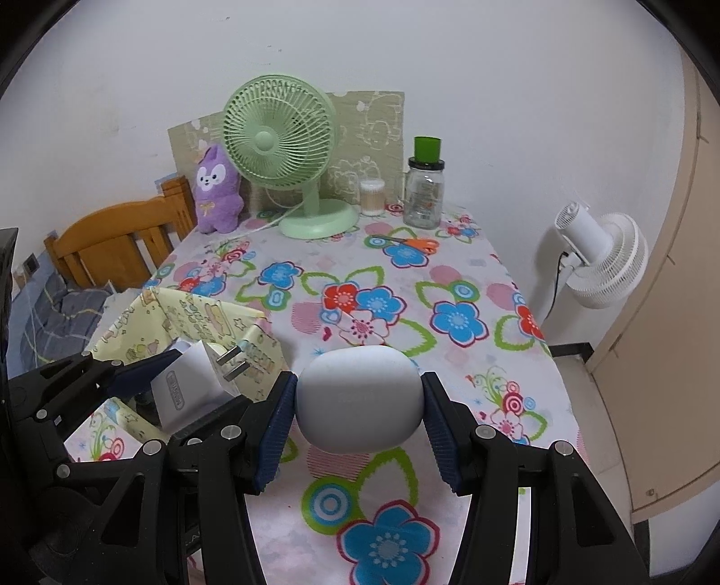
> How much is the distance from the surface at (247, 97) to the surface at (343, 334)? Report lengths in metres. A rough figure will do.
0.40
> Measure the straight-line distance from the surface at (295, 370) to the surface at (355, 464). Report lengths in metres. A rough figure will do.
0.13
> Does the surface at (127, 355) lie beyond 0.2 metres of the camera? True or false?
True
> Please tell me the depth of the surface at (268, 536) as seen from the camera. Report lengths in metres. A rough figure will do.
0.17
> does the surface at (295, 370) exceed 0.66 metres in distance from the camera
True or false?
False
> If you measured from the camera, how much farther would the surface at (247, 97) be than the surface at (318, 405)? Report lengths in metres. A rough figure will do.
0.22
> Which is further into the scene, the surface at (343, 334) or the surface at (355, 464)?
surface at (343, 334)
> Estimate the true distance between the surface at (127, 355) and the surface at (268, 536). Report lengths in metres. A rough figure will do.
0.26
